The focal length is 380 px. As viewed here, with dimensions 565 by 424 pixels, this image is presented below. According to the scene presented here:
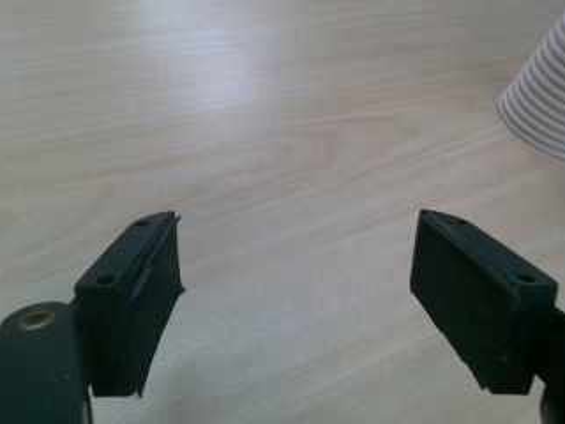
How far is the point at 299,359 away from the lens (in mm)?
148

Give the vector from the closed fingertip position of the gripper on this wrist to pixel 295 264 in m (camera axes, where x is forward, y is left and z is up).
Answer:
(0.058, -0.003, -0.016)

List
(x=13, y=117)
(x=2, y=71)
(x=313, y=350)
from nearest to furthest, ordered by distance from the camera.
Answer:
(x=313, y=350)
(x=13, y=117)
(x=2, y=71)

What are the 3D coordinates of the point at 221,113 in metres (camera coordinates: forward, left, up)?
(0.223, 0.036, 0.058)

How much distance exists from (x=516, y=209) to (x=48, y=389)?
0.770 ft

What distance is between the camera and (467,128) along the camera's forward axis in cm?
25.7

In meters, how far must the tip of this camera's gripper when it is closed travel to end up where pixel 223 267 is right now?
0.060

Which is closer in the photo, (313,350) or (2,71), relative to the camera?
(313,350)

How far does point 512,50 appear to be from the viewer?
0.337 meters

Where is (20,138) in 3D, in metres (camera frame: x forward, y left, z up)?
(0.188, 0.135, 0.038)

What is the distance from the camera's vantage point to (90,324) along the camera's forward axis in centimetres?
6.4

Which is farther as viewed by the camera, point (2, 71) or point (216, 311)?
point (2, 71)

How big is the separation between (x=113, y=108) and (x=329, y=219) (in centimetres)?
13.6

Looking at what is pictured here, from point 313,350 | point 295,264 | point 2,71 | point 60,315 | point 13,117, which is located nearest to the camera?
point 60,315

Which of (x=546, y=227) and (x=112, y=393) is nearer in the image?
(x=112, y=393)

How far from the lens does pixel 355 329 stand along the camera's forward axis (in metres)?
0.159

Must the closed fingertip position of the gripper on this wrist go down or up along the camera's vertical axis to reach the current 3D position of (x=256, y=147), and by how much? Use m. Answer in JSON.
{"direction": "up", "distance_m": 0.043}

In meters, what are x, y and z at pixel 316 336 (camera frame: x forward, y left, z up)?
(0.154, -0.013, -0.050)

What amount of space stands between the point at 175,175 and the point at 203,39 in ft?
0.426

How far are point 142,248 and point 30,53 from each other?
8.90 inches

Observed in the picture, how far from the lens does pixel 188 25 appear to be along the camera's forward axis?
10.89 inches

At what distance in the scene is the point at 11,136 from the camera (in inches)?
7.38

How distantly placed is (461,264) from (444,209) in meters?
0.134

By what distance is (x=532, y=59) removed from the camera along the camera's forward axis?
0.820 ft

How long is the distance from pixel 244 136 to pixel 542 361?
0.174 m

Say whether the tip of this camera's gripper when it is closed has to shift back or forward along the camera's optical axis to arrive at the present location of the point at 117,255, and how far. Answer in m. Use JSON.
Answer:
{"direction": "back", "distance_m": 0.040}

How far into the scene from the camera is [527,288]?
6.9cm
